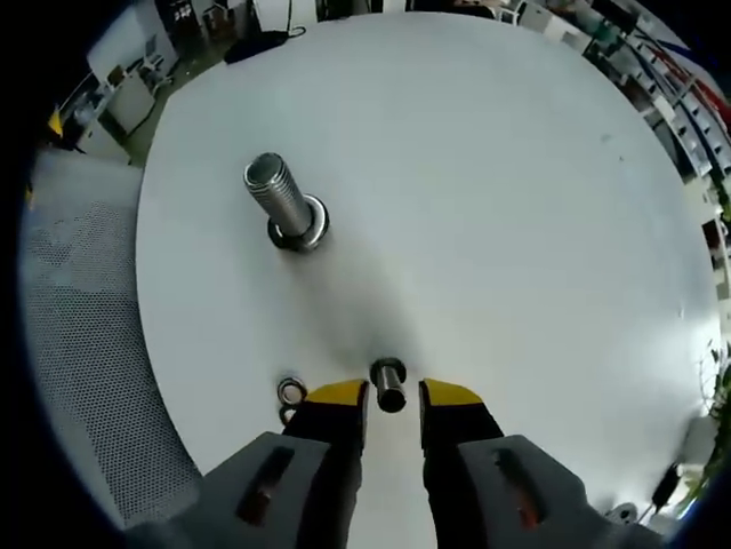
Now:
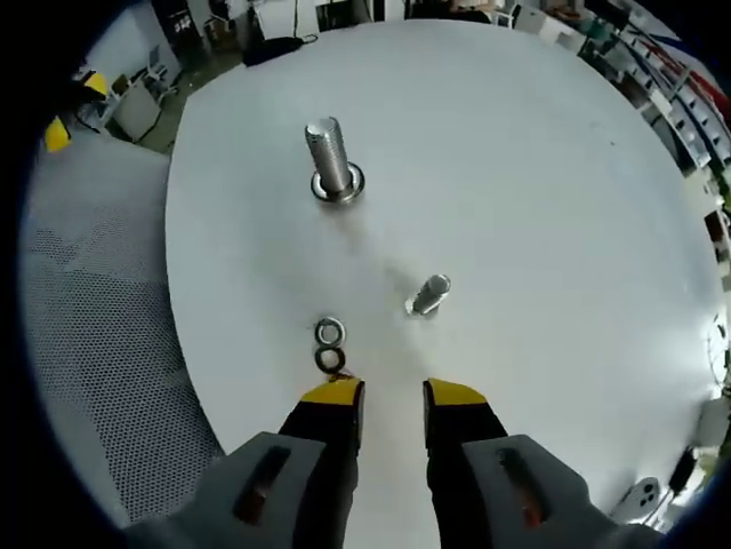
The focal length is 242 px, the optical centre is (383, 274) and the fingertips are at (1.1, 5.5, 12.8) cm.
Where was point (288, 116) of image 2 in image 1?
[265, 120]
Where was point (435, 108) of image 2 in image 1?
[430, 113]
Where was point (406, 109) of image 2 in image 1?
[395, 115]
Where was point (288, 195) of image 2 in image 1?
[255, 226]
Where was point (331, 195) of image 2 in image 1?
[290, 240]
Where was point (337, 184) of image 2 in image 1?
[295, 229]
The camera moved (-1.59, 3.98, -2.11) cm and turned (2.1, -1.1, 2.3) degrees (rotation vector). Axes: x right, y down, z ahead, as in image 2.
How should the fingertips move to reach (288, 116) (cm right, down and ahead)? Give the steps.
In image 1: (265, 120)
Lens distortion: too large to triangulate
Estimated depth ~ 20.0 cm
Right of the camera ~ -10.0 cm
Down from the camera ~ -16.7 cm
Offset = (right, down, depth) - fingertips = (-10.0, -16.7, 20.0) - (1.1, 5.5, 12.8) = (-11.1, -22.2, 7.2) cm
Between the fingers? no
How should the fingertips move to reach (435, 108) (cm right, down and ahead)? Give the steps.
In image 1: (430, 113)
Lens distortion: too large to triangulate
Estimated depth ~ 19.9 cm
Right of the camera ~ 5.3 cm
Down from the camera ~ -16.9 cm
Offset = (right, down, depth) - fingertips = (5.3, -16.9, 19.9) - (1.1, 5.5, 12.8) = (4.2, -22.4, 7.1) cm
Between the fingers? no
